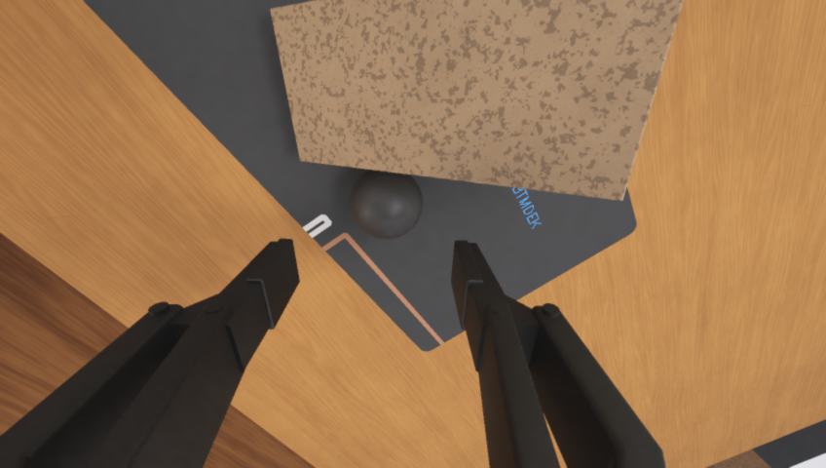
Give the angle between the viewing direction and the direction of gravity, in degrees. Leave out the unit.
28
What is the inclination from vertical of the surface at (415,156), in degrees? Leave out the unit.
53
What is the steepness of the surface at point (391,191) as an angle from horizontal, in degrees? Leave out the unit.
38
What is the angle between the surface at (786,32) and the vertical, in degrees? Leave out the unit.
90
